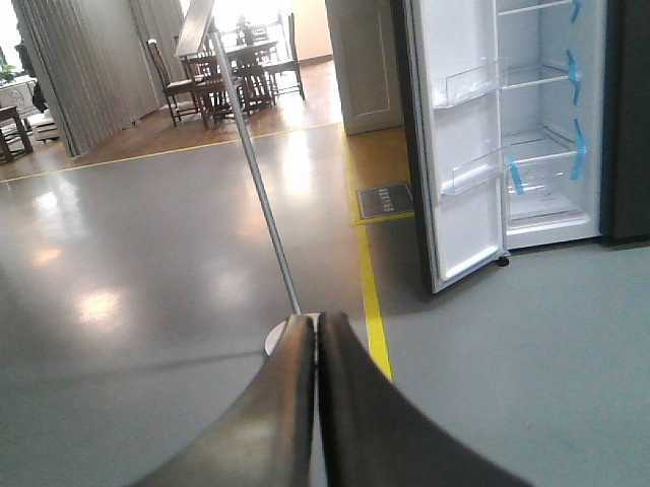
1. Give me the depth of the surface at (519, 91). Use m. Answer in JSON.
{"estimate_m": 2.09}
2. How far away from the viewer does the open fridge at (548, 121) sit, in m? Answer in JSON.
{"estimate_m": 2.05}
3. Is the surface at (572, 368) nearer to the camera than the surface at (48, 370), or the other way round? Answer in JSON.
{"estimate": "surface at (572, 368)"}
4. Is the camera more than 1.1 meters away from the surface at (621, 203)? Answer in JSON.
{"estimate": true}
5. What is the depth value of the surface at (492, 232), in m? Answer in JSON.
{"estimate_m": 1.75}
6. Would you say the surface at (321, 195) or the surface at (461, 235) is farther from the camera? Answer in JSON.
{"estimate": "surface at (321, 195)"}
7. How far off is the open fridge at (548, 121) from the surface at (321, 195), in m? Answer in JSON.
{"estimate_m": 1.28}
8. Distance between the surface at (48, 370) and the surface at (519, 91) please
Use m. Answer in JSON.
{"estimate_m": 2.10}
